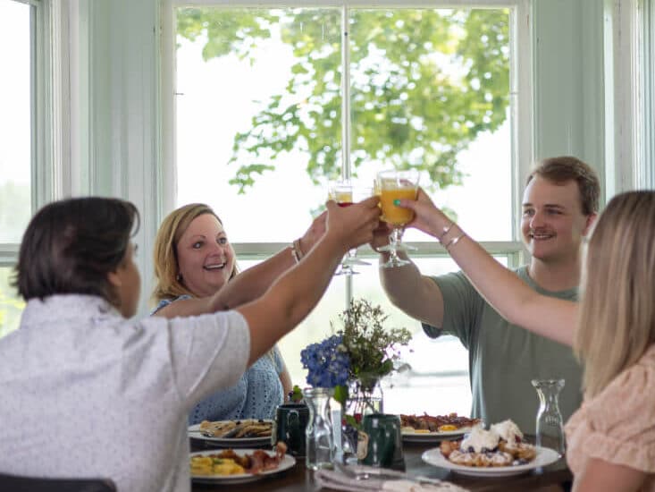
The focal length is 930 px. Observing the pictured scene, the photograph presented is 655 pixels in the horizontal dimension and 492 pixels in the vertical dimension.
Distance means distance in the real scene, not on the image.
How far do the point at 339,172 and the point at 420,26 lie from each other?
27.8 inches

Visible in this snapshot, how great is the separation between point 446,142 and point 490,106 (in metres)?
0.24

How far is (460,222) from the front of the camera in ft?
12.6

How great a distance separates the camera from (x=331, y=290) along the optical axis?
12.3 ft

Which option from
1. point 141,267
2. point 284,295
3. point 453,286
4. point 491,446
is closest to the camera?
point 284,295

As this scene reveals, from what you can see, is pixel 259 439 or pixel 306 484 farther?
pixel 259 439

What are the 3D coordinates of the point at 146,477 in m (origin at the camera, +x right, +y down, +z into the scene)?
(-0.28, 0.36, 1.44)

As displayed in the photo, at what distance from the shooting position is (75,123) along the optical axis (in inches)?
143

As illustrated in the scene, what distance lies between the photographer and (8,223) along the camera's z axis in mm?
3379

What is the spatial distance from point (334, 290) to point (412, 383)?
0.50m

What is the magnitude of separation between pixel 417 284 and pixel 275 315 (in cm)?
109

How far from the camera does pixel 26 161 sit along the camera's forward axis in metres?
3.49

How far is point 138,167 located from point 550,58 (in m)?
1.72

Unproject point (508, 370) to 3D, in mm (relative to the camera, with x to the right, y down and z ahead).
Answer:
(528, 363, 2680)

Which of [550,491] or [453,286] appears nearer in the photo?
[550,491]

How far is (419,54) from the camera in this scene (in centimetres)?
386

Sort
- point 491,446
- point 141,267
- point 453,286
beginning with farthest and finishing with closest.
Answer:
point 141,267 > point 453,286 > point 491,446

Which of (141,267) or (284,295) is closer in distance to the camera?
(284,295)

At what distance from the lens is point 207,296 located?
3.14m

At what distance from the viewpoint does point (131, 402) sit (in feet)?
4.59

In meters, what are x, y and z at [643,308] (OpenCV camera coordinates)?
(0.54, 0.11, 1.55)

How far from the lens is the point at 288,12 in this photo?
383cm

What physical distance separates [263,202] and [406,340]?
5.79 feet
